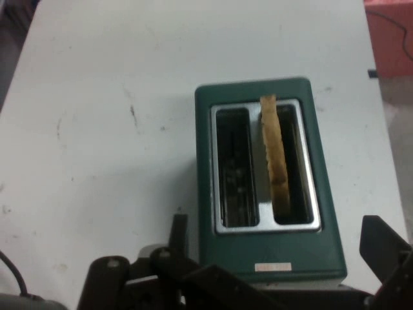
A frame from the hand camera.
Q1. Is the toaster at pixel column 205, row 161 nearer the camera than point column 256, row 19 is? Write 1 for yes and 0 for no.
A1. 1

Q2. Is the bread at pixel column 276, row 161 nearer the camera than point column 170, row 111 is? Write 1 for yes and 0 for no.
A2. 1

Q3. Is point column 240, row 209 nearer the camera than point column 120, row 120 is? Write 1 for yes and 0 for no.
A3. 1

